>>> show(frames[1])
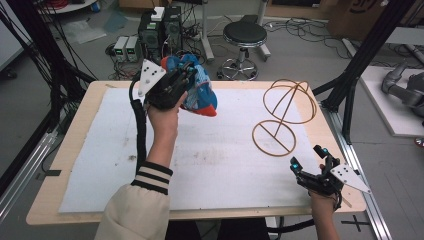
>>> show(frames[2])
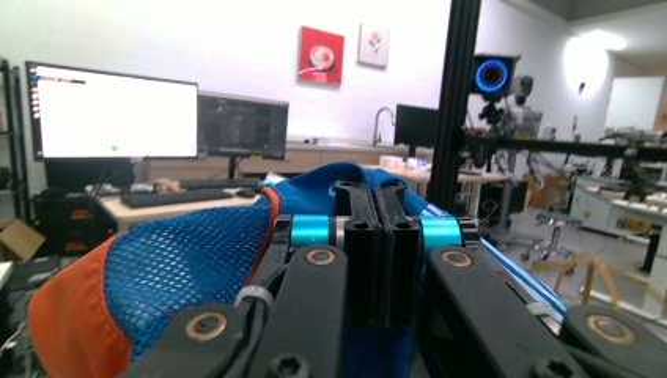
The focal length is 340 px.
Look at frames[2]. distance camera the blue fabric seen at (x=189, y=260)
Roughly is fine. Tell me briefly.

Around 0.1 meters.

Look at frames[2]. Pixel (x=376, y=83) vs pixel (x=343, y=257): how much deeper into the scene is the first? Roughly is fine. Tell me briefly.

Roughly 3.7 meters farther from the camera.

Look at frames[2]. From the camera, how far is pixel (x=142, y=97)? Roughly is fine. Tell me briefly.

About 1.5 meters from the camera.

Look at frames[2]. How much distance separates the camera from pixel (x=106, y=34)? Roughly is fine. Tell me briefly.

The camera is 2.4 meters from pixel (x=106, y=34).

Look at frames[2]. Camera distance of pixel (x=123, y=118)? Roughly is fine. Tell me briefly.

About 1.4 meters from the camera.

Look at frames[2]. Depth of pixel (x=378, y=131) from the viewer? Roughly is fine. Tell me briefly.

Around 3.8 meters.

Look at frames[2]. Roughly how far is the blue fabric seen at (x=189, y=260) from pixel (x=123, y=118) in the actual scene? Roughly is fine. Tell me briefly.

Around 1.6 meters.

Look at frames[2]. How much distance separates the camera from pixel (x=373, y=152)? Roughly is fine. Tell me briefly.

3.1 meters from the camera.

